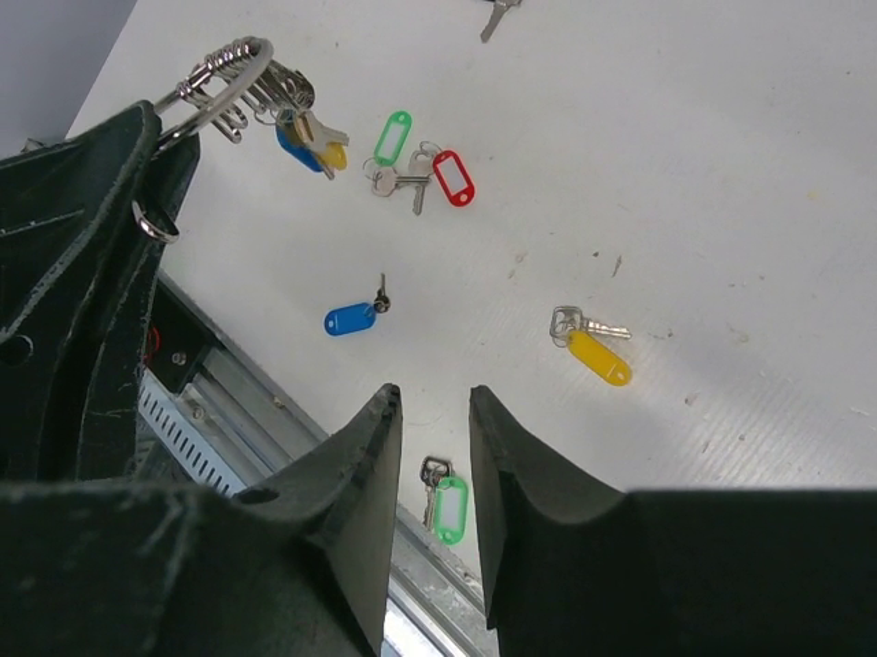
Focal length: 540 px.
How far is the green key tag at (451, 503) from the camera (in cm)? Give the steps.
Real size ≈ 4.9 cm
Opposite edges: (448, 544), (453, 477)
Apparent size = √((453 − 448)² + (544 − 477)²) = 67 px
Depth = focal length × real size / apparent size = 540 × 4.9 / 67 = 39.5 cm
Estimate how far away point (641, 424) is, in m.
0.343
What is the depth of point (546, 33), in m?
0.397
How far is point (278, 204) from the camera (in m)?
0.481
